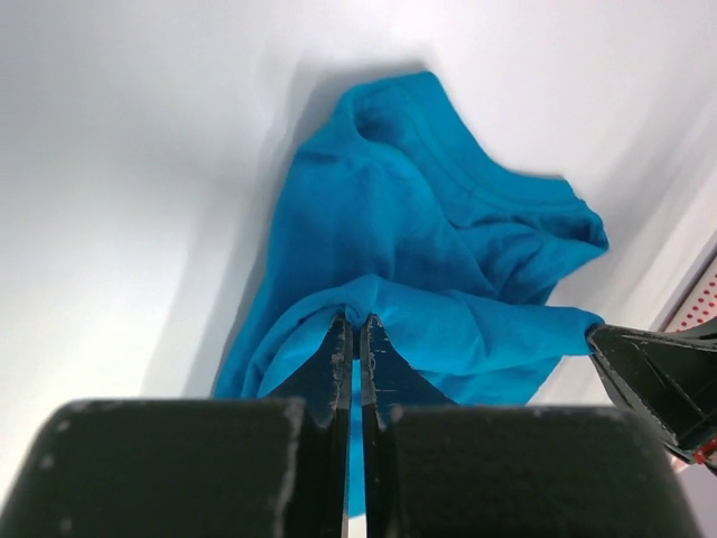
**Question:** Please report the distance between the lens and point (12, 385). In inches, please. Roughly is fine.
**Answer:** 6 in

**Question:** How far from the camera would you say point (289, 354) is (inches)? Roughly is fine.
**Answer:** 7 in

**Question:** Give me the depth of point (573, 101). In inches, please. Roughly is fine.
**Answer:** 10 in

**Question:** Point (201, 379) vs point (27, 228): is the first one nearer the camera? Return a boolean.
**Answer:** false

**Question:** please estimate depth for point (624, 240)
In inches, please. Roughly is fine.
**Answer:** 14 in

